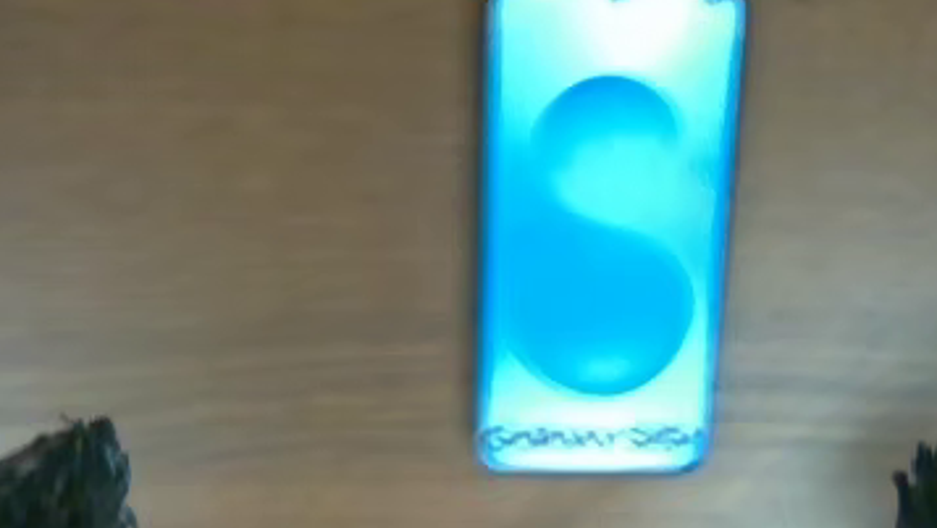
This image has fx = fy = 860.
Verify: TCP axis passes within 2 inches of the phone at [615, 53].
=> yes
Along the approach direction, how far is the phone past the fingertips (inches)?
=> roughly 6.6 inches
